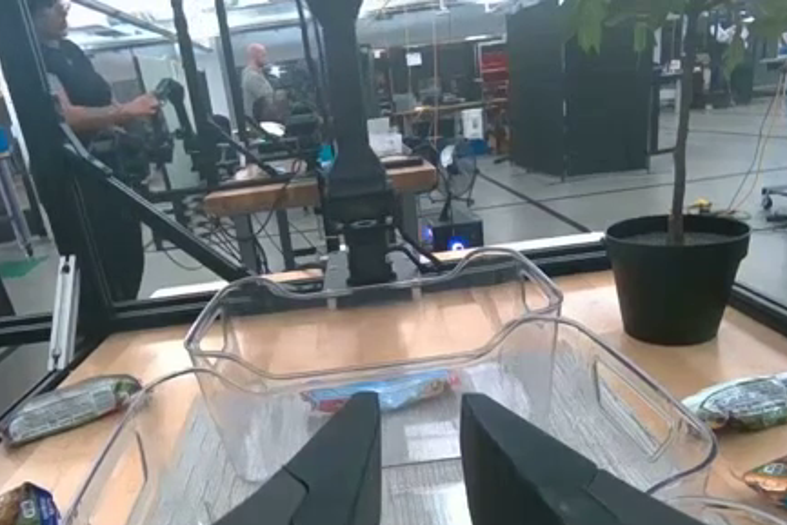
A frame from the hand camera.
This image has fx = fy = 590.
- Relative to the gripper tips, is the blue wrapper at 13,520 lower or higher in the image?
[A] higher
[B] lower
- [B]
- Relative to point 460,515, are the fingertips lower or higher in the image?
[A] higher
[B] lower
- [A]
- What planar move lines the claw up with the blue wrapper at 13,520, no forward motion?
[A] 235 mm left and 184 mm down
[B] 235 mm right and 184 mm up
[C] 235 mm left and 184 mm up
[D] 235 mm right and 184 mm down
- [A]
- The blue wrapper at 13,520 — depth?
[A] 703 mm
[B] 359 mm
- [B]
